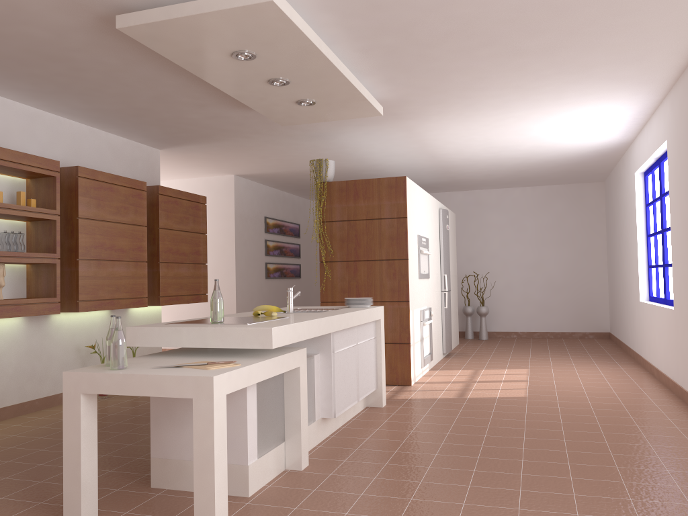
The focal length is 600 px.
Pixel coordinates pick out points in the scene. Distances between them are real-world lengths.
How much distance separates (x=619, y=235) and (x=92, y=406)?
7.35 meters

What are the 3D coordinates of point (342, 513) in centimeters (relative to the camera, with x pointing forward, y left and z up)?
(259, 1, -111)

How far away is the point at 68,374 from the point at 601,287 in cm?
872

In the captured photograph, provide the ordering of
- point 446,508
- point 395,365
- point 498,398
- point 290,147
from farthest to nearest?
1. point 290,147
2. point 395,365
3. point 498,398
4. point 446,508

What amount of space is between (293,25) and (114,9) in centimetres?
98

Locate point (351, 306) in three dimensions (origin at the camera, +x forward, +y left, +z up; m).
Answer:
(4.65, -0.06, -0.38)

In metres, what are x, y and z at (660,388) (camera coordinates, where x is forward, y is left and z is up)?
(5.28, -2.81, -1.15)

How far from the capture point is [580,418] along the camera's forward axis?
4.22 meters

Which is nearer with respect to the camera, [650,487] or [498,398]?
[650,487]

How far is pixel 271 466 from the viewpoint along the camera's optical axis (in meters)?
3.05

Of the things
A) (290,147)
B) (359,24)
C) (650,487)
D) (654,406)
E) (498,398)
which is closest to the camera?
(650,487)

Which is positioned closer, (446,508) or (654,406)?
(446,508)

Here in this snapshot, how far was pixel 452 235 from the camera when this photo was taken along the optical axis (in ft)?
28.9

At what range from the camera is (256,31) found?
3.20 metres

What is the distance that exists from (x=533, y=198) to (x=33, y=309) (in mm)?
7811

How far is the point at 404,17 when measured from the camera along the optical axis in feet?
11.1

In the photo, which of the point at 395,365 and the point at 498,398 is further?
the point at 395,365

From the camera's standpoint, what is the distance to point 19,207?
431cm

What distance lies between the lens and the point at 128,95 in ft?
15.3

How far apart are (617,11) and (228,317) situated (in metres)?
2.86

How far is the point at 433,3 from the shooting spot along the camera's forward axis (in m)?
3.21

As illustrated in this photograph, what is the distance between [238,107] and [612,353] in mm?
5681

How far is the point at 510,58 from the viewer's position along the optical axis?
13.3ft
